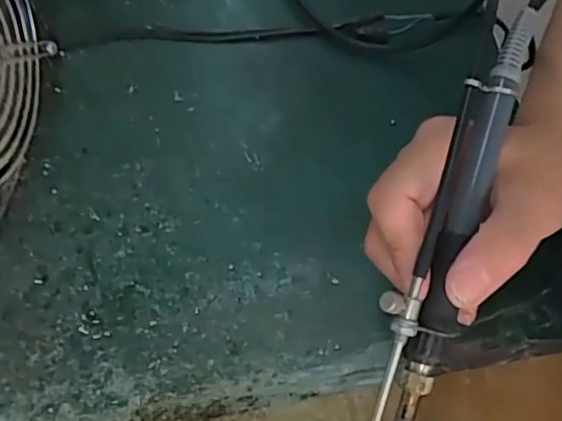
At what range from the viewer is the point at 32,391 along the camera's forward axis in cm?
30.9

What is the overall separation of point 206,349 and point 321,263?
0.076 metres

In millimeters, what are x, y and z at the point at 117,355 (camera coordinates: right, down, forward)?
(-83, 75, 316)

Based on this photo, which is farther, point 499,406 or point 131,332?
point 131,332

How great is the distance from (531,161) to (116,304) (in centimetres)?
21.8

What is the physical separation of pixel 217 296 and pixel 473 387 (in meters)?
0.141

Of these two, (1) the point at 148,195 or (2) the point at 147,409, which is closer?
(2) the point at 147,409

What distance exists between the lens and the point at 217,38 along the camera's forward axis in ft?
1.294

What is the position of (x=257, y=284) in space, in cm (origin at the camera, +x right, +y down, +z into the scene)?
(-1.2, 4.0, 32.9)

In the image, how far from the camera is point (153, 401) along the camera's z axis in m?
0.303

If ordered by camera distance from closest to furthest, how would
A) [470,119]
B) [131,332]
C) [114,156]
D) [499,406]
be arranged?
[470,119], [499,406], [131,332], [114,156]

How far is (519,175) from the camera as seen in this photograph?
0.781ft

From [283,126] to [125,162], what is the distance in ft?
0.308

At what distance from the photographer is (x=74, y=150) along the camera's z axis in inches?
14.46

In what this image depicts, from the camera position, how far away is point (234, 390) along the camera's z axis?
0.305 meters

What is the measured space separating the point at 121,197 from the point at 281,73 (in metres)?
0.123

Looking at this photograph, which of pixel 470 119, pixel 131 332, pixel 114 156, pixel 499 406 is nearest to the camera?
pixel 470 119

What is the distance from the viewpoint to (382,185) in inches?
9.37

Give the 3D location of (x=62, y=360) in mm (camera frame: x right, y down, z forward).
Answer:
(-110, 77, 316)

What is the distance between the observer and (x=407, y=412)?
231mm

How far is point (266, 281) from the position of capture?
1.083ft

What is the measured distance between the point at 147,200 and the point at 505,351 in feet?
0.691

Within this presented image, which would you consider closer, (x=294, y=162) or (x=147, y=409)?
(x=147, y=409)
